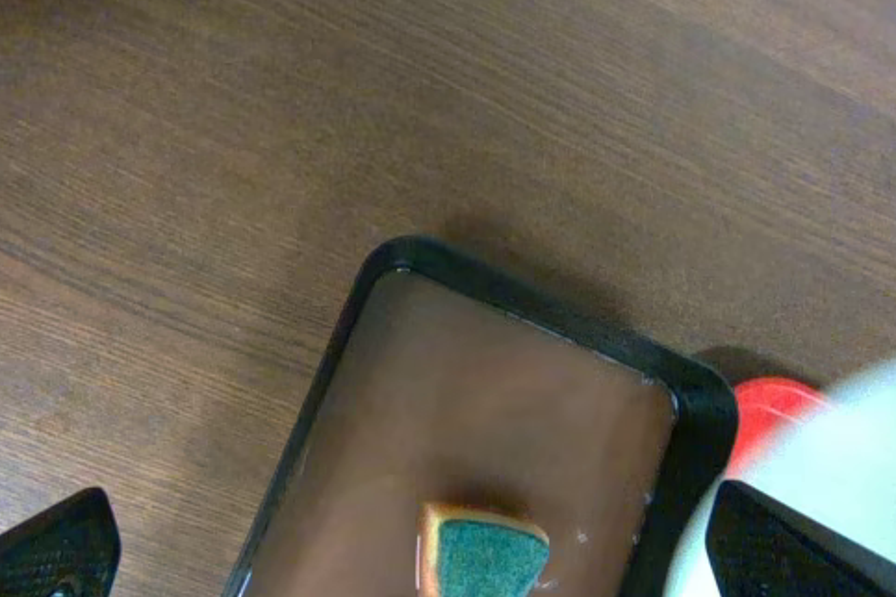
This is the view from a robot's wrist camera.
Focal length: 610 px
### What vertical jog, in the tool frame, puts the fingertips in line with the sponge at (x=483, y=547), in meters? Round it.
Down 0.14 meters

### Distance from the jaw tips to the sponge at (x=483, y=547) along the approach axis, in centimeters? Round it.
12 centimeters

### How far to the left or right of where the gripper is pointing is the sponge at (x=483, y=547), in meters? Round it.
Right 0.03 meters

